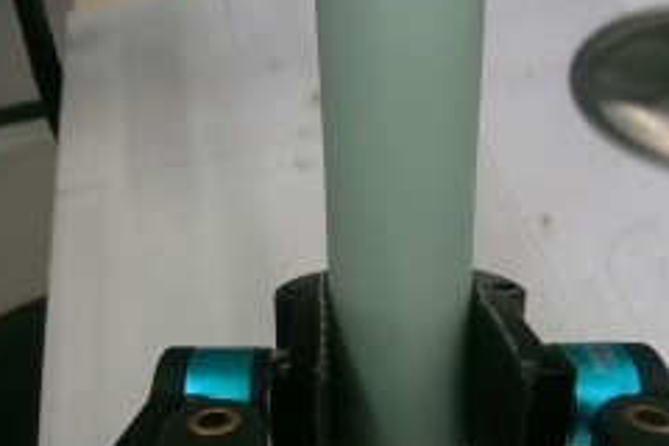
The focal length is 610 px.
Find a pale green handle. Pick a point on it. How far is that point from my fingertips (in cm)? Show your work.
Where the fingertips would meet: at (378, 346), depth: about 11.2 cm
Pale green handle: at (400, 12), depth: about 8.1 cm
Ahead = object depth - fingertip depth = 8.1 - 11.2 = -3.1 cm
Right of the fingertips: about 0.0 cm
Down from the fingertips: about -4.7 cm
Distance = sqrt(ahead^2 + right^2 + down^2) = sqrt((-3.1)^2 + 0.0^2 + (-4.7)^2) = 5.6 cm
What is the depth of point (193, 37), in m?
0.43
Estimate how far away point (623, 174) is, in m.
0.32
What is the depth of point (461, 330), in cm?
9.5
